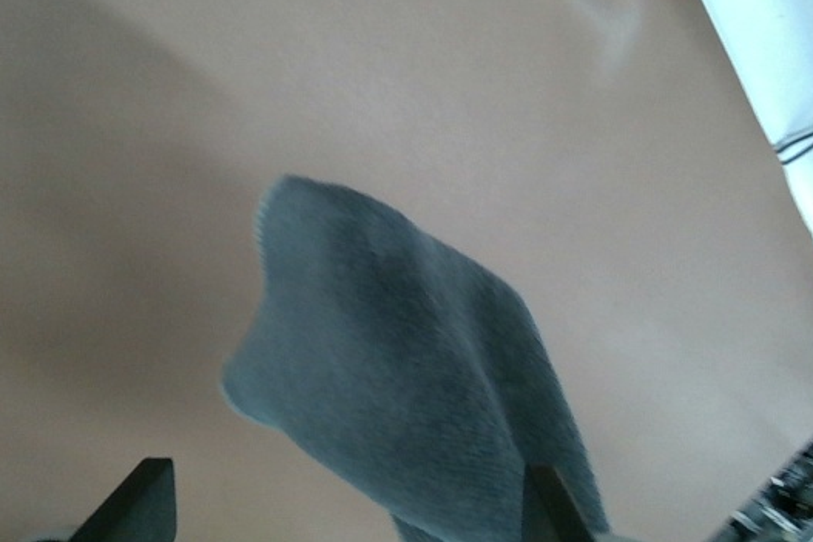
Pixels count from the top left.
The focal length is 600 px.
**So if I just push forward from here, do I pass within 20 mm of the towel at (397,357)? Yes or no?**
No

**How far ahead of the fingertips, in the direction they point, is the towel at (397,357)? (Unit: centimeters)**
2.2 cm

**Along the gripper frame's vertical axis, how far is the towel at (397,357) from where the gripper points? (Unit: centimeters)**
Up: 3.4 cm

